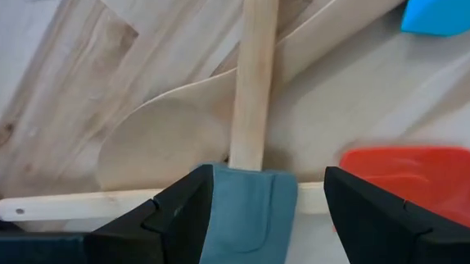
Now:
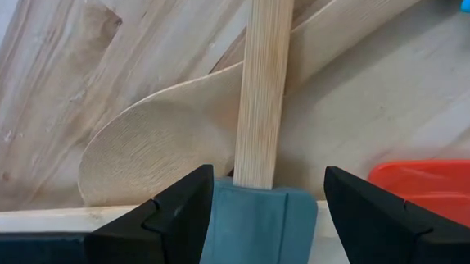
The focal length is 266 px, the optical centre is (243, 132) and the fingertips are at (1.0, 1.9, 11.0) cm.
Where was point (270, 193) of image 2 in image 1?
[259, 174]
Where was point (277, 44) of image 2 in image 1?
[264, 55]
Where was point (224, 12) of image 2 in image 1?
[222, 29]
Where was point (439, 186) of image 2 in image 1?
[396, 168]
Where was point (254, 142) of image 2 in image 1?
[246, 133]
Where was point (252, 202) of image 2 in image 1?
[244, 181]
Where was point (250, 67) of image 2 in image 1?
[243, 72]
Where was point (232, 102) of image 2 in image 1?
[228, 100]
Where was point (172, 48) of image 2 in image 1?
[180, 56]
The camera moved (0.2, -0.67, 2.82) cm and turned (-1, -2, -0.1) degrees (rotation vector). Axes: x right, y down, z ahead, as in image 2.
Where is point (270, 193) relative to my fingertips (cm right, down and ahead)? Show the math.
In image 1: (259, 174)
Lens distortion: small
Without the rotation = (259, 174) rotated by (1, 2, 0.1) degrees = (268, 169)
Shift in y = 169 − 193 = -24 px
Pixels from centre = 169 − 132 = 37 px
Depth = (focal length × move down − pixels from centre × move ahead) ÷ shift = (266 × (-0.67) − 37 × 2.82) ÷ (-24) = (-178.22 − 104.34) ÷ (-24) = -282.56 ÷ (-24) = 11.8 cm
Right of the camera = (x − centre x) × depth ÷ focal length = (270 − 243) × 11.8 ÷ 266 = 1.2 cm
Down from the camera = (y − centre y) × depth ÷ focal length = (193 − 132) × 11.8 ÷ 266 = 2.7 cm
From the fingertips = (right, down, depth) − fingertips = (1.2, 2.7, 11.8) − (1.0, 1.9, 11.0) = (0.2, 0.8, 0.8) cm
Between the fingers? maybe
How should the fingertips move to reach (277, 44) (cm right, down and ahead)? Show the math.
In image 1: (264, 55)
Lens distortion: small
Without the rotation = (264, 55) rotated by (1, 2, 0.1) degrees = (274, 50)
Shift in y = 50 − 44 = 6 px, too small to triangulate
Depth ≈ 10.1 cm
Right of the camera = (x − centre x) × depth ÷ focal length = (277 − 243) × 10.1 ÷ 266 = 1.3 cm
Down from the camera = (y − centre y) × depth ÷ focal length = (44 − 132) × 10.1 ÷ 266 = -3.3 cm
From the fingertips = (right, down, depth) − fingertips = (1.3, -3.3, 10.1) − (1.0, 1.9, 11.0) = (0.3, -5.2, -0.9) cm
Between the fingers? no
